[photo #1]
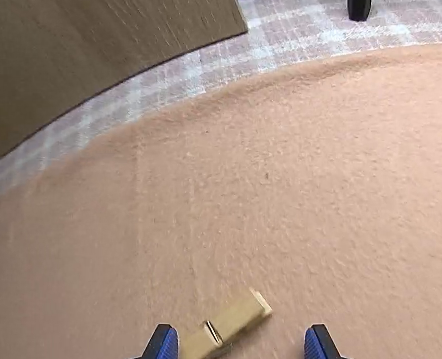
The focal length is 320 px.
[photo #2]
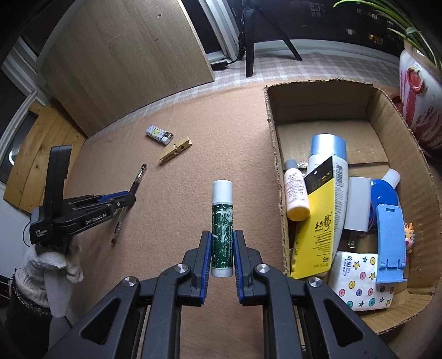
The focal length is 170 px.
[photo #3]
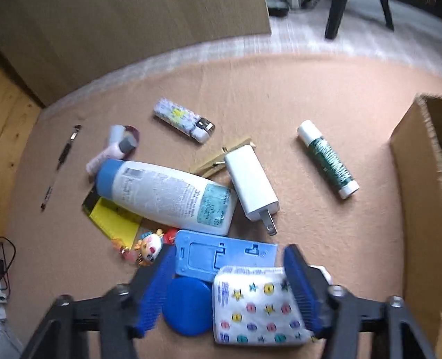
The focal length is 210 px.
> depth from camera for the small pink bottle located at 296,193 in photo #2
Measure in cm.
14
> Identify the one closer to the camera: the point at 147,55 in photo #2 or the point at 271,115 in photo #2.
point at 271,115 in photo #2
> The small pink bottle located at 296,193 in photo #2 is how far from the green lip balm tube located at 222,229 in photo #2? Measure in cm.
7
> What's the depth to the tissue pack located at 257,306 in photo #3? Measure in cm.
11
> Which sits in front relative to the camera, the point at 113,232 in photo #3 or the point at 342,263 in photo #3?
point at 342,263 in photo #3
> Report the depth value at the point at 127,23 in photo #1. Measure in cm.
21
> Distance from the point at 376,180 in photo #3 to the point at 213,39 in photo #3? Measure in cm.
28
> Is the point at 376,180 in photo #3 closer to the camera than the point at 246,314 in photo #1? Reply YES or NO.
NO
